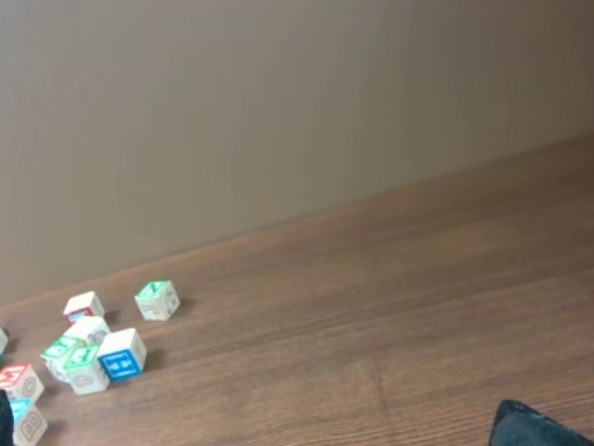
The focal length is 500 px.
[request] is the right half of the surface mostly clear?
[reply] Yes, it's mostly empty apart from a dark gripper part at the bottom edge.
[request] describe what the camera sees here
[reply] A group of small white cubes with red, green and blue markings sits on the left of a brown wood-look surface, with a plain greyish wall behind and dark gripper parts at the bottom corners.
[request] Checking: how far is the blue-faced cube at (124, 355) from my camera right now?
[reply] About 16.3 in from the camera.
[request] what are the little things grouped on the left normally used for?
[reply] They look like toy blocks, normally used for stacking and for learning letters.
